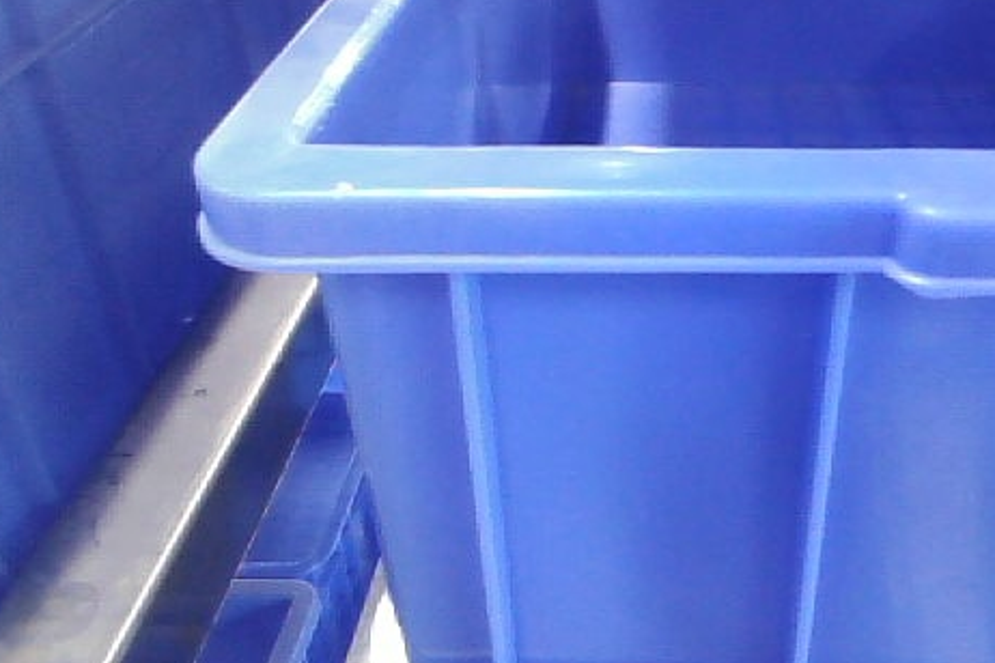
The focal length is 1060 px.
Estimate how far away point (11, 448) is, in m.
0.305
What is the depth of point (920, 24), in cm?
62.1
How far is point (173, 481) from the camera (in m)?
0.325
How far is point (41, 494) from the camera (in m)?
0.318
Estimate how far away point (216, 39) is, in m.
0.444
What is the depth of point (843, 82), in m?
0.632
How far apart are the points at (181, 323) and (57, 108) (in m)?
0.111
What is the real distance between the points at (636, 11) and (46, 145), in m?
0.369
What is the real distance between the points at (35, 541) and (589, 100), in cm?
39.4
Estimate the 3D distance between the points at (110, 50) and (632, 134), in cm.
28.2
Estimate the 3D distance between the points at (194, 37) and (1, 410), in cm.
18.9
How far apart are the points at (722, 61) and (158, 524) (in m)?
0.430
